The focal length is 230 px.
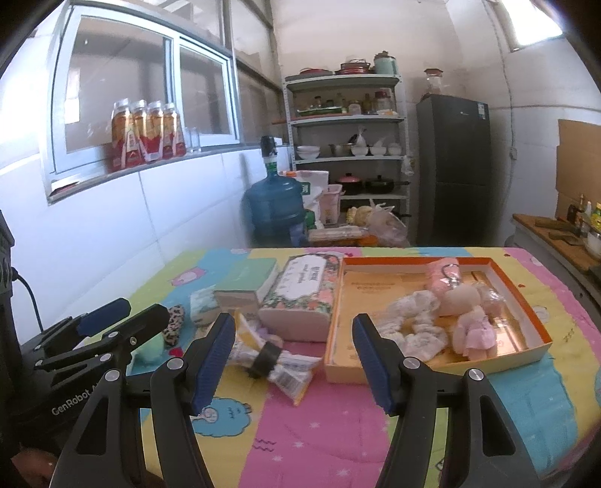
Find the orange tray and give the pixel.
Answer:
[530, 314]

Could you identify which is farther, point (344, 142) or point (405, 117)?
point (344, 142)

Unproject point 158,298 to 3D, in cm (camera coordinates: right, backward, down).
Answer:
(-27.8, -40.5, 8.4)

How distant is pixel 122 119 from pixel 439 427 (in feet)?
2.454

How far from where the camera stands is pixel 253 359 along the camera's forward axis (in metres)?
0.210

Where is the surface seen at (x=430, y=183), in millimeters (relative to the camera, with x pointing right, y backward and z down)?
(1117, -1624, -609)

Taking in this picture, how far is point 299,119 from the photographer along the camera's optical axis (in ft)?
5.462

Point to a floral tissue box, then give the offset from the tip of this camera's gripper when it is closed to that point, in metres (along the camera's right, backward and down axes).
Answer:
[301,297], offset (0.005, -0.138, 0.010)

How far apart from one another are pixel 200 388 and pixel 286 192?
0.980m

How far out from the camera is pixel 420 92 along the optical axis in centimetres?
154.0

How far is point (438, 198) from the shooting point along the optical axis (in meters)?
1.546

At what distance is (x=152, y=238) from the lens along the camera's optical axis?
1.666 feet

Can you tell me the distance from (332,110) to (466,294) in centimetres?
187.5

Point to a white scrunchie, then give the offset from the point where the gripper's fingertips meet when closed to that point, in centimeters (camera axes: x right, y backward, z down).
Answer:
(411,325), offset (13.7, -11.4, 4.5)

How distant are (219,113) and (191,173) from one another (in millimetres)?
548

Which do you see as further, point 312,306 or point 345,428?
point 312,306

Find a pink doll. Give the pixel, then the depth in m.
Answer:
(471,332), 0.191 m

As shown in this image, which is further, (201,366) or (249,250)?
(249,250)

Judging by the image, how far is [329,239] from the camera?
1.038m

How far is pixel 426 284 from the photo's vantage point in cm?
27.8

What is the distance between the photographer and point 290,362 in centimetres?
21.1

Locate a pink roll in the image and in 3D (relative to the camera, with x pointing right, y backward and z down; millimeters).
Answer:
[441, 272], at (204, -278, 22)
